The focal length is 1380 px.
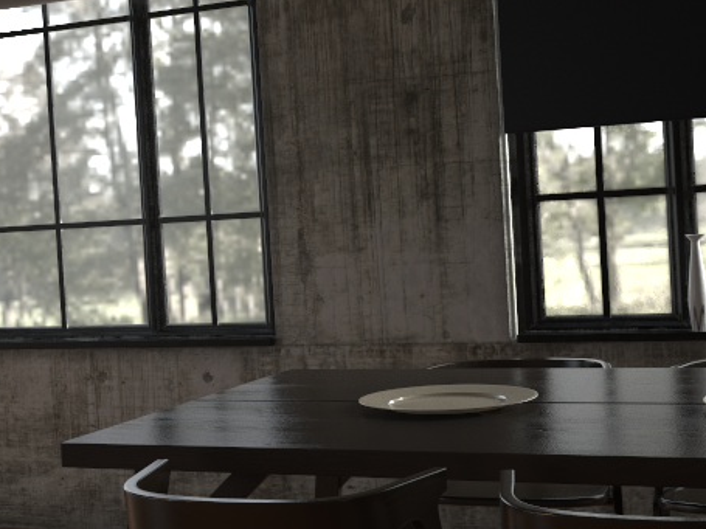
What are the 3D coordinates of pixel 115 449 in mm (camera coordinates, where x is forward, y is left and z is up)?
(3702, 645, -503)

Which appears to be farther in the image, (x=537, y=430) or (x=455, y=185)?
(x=455, y=185)

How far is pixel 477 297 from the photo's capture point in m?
6.25

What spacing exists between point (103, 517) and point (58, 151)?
1.92 m

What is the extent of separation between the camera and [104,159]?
7011mm

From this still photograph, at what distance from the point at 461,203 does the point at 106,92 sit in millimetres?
1993

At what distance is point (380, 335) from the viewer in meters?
6.42

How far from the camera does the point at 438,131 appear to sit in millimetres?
6272

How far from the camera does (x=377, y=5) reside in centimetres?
633

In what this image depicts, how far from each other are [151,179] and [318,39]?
115 centimetres

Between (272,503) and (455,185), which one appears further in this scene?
(455,185)

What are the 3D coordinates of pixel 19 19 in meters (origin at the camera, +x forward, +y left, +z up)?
(7.14, 1.76, 1.30)

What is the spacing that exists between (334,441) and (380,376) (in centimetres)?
133

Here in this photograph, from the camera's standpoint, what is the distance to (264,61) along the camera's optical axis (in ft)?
21.5

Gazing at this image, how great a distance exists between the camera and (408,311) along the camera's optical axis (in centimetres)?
637

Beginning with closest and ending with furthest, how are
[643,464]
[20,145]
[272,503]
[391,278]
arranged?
1. [272,503]
2. [643,464]
3. [391,278]
4. [20,145]

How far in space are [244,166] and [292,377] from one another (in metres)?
1.98

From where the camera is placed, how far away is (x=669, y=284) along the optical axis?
6.06 m

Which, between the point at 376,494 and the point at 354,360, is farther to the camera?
the point at 354,360

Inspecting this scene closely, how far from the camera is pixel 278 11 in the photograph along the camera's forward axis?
6.51 m

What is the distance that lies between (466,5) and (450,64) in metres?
0.27

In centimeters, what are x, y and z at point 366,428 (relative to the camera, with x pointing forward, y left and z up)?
(377, -4, -45)

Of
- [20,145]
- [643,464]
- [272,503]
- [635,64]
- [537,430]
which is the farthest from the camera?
[20,145]
